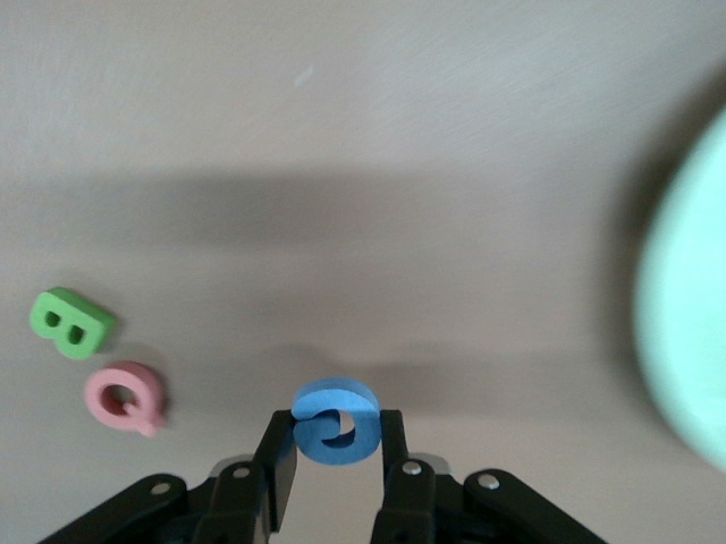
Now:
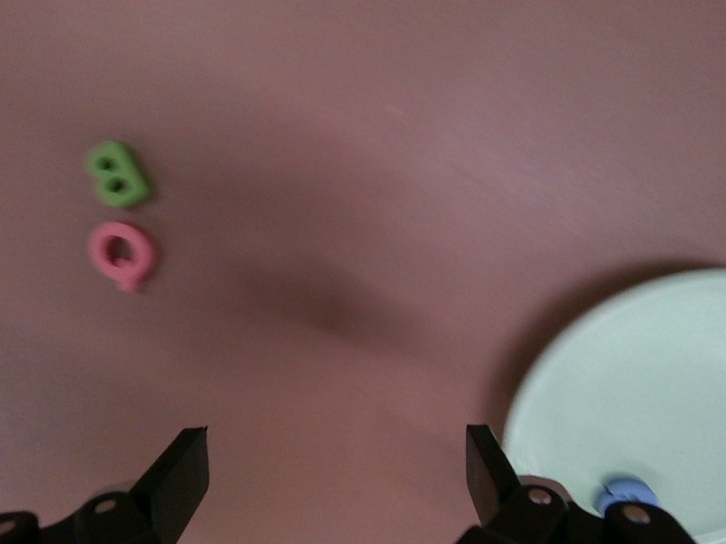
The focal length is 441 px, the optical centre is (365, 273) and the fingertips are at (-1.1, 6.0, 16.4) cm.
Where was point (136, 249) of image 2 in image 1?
[135, 388]
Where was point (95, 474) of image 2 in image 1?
out of view
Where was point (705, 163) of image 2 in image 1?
out of view
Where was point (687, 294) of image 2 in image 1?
out of view
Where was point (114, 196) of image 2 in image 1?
[80, 347]
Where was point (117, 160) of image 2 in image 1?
[62, 308]
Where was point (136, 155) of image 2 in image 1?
[77, 292]
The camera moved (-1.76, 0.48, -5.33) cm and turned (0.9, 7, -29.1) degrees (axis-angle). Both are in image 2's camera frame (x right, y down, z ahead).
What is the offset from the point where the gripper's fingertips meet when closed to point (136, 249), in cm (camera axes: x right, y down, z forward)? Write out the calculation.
Same point in image 1: (135, 388)
Lens distortion: small
Corrected for the turn = (135, 388) rotated by (-0.9, -7, 29.1) degrees = (31, 253)
Parallax in x = 31 − 136 = -105 px
Pixels from centre = 31 − 365 = -334 px
Depth = (focal length × move right − pixels from centre × move ahead) ÷ parallax = (441 × (-1.76) − (-334) × (-5.33)) ÷ (-105) = (-776.16 − 1780.22) ÷ (-105) = -2556.38 ÷ (-105) = 24.3 cm
Right of the camera = (x − centre x) × depth ÷ focal length = (136 − 365) × 24.3 ÷ 441 = -12.6 cm
Down from the camera = (y − centre y) × depth ÷ focal length = (249 − 273) × 24.3 ÷ 441 = -1.3 cm
Offset = (right, down, depth) − fingertips = (-12.6, -1.3, 24.3) − (-1.1, 6.0, 16.4) = (-11.5, -7.3, 7.9) cm
Would the fingertips close on that exact spot? no
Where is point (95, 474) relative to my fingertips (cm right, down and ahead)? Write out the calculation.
Same point in image 1: out of view, so can't triangulate
Depth ≈ 28.2 cm
Right of the camera ≈ -17.5 cm
Down from the camera ≈ 13.0 cm
Offset = (right, down, depth) − fingertips = (-17.5, 13.0, 28.2) − (-1.1, 6.0, 16.4) = (-16.4, 7.0, 11.8) cm
Would the fingertips close on that exact spot? no
